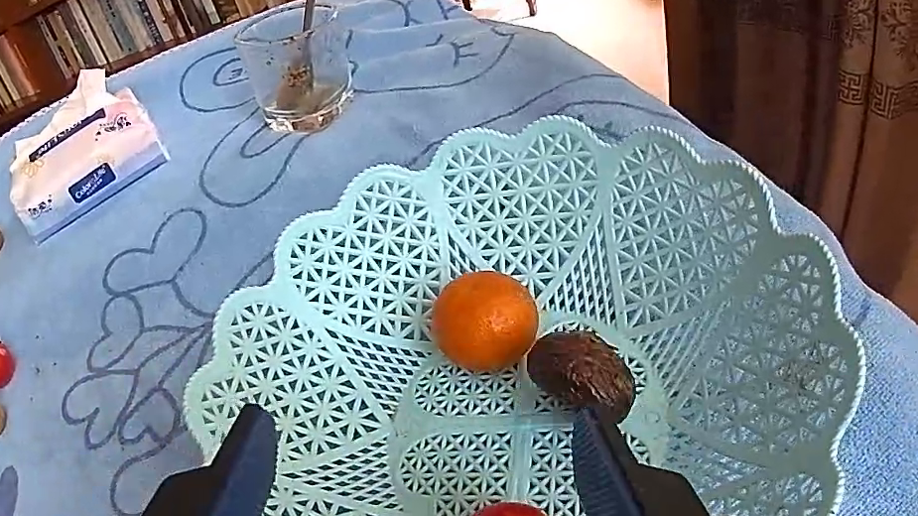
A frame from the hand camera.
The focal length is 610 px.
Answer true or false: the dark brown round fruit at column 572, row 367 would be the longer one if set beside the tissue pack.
False.
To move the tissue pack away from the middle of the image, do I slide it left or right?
Left.
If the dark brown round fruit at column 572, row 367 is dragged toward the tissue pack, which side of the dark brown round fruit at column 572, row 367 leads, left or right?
Left.
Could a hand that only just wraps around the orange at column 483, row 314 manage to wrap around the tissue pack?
No.
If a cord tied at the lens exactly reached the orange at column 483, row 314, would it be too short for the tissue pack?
Yes.
